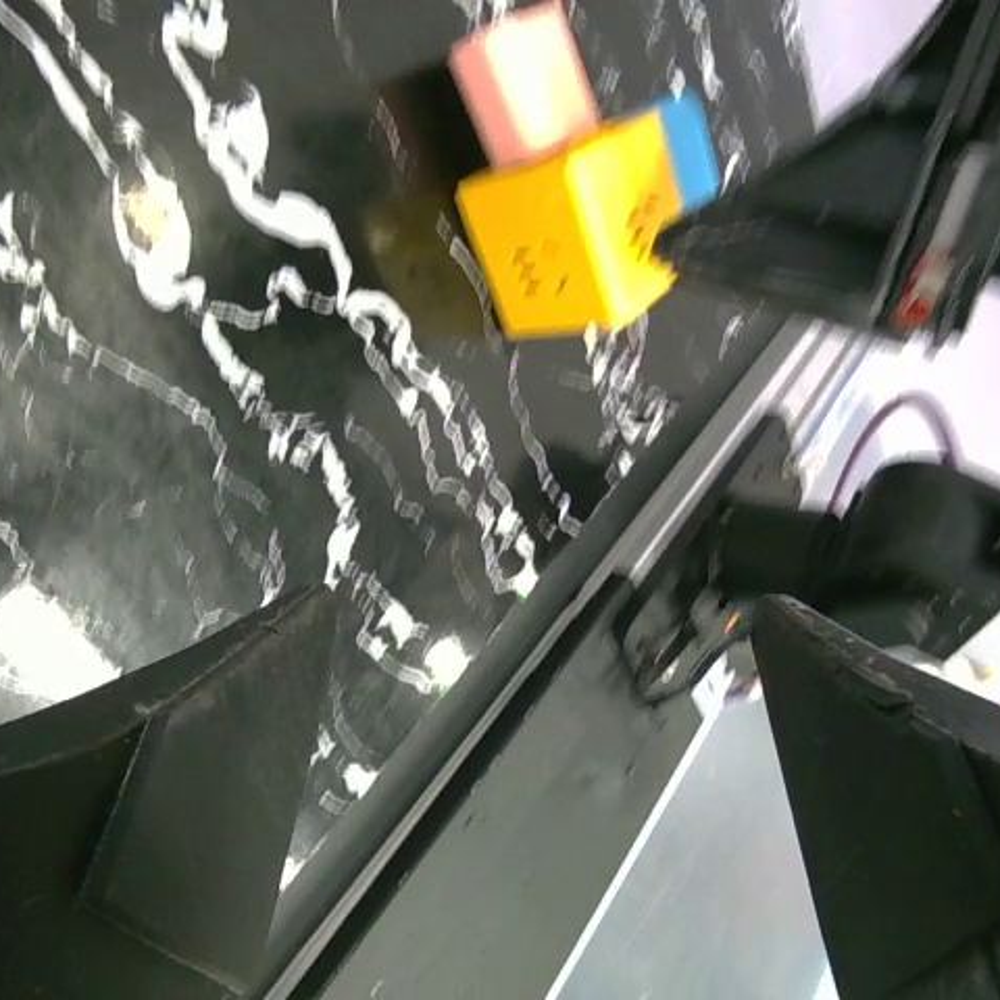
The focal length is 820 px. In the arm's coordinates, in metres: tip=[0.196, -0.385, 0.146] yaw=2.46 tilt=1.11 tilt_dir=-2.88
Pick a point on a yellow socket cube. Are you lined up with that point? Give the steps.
Yellow socket cube: at (563, 228)
Spot straight below the gripper: (194, 552)
Error right in the picture ≈ 0.104 m
Error up in the picture ≈ 0.108 m
Picture right, in the arm's axes = (cos(yaw), sin(yaw)) = (cos(2.46), sin(2.46)) = (-0.777, 0.630)
Picture up, in the arm's axes = (-sin(yaw), cos(yaw)) = (-0.630, -0.777)
Move = error right · picture right + error up · picture up = 0.104 · (-0.777, 0.630) + 0.108 · (-0.630, -0.777) = (-0.149, -0.018) m
New position = tip + move = (0.196, -0.385) + (-0.149, -0.018) = (0.047, -0.403) m
Distance to move = √((-0.149)² + (-0.018)²) = 0.150 m
Lined up (within 0.02 m)? 0.150 ≥ 0.02, so no
